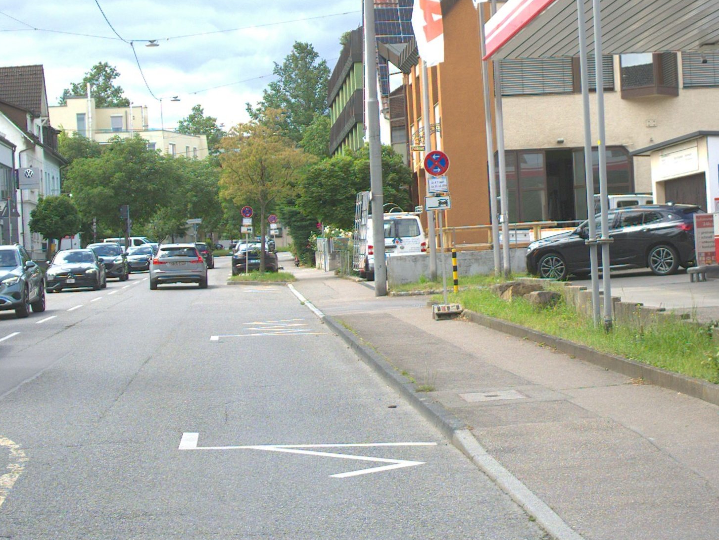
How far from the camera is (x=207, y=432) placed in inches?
541

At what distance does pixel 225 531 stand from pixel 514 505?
70.5 inches

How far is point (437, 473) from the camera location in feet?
36.9

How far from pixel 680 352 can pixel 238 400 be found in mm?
4363

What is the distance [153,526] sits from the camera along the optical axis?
9.29 m

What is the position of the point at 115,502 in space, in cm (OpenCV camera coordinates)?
(-146, 137, 1009)

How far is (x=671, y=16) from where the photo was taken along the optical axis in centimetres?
2412

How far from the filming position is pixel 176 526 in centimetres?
918

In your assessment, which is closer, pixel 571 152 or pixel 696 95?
pixel 696 95

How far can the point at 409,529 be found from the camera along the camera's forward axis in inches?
360

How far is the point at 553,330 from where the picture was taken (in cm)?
2104

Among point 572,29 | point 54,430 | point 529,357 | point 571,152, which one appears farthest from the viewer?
point 571,152

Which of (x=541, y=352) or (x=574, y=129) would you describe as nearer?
(x=541, y=352)

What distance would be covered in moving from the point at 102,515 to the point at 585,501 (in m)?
2.76

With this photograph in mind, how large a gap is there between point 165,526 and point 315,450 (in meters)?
3.23

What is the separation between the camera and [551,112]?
51.1 meters

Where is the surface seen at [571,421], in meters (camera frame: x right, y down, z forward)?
(1.62, 1.15, 12.99)

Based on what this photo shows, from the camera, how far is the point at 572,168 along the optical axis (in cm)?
6058

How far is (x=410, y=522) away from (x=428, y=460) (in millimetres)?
2626

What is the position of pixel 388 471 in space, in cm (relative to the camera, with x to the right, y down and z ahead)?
(19, 135, 1143)

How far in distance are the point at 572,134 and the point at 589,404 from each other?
1481 inches

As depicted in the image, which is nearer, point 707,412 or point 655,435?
point 655,435

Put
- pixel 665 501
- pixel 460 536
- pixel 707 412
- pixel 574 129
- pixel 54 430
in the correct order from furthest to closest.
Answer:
1. pixel 574 129
2. pixel 54 430
3. pixel 707 412
4. pixel 665 501
5. pixel 460 536
